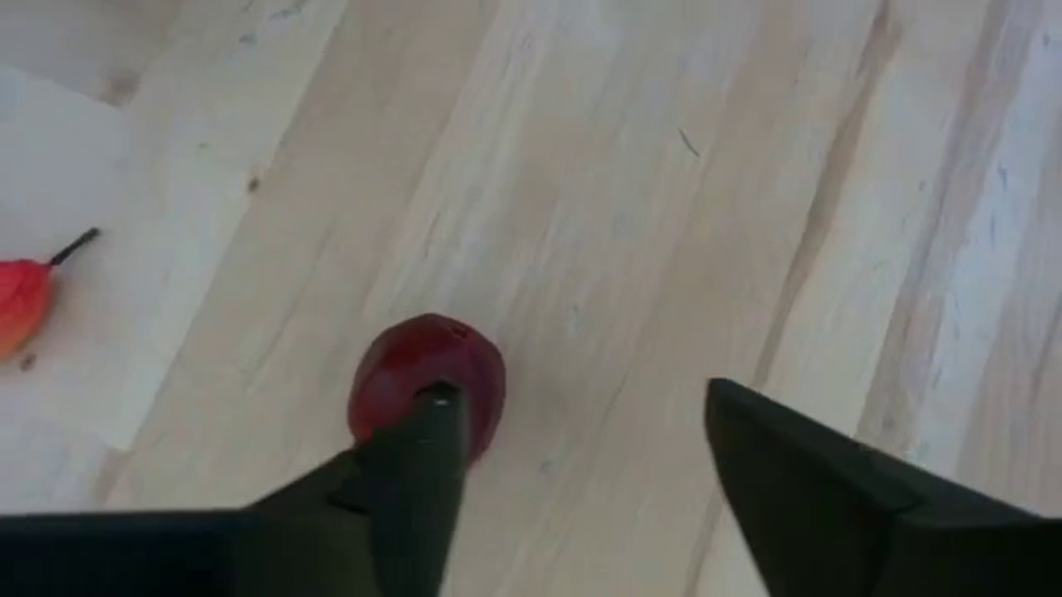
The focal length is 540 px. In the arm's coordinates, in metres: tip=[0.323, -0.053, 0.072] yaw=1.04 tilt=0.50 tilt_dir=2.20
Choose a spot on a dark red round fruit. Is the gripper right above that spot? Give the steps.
Dark red round fruit: at (435, 368)
Going straight down, the gripper lands at: (520, 383)
Error right in the picture ≈ -0.029 m
Error up in the picture ≈ 0.006 m
Picture right, in the arm's axes = (cos(yaw), sin(yaw)) = (cos(1.04), sin(1.04)) = (0.506, 0.862)
Picture up, in the arm's axes = (-sin(yaw), cos(yaw)) = (-0.862, 0.506)
Move = error right × picture right + error up × picture up = -0.029 × (0.506, 0.862) + 0.006 × (-0.862, 0.506) = (-0.020, -0.022) m
Target = tip + move = (0.323, -0.053) + (-0.020, -0.022) = (0.303, -0.075) m
Distance to move = √((-0.020)² + (-0.022)²) = 0.030 m
Lined up (within 0.02 m)? 0.030 ≥ 0.02, so no
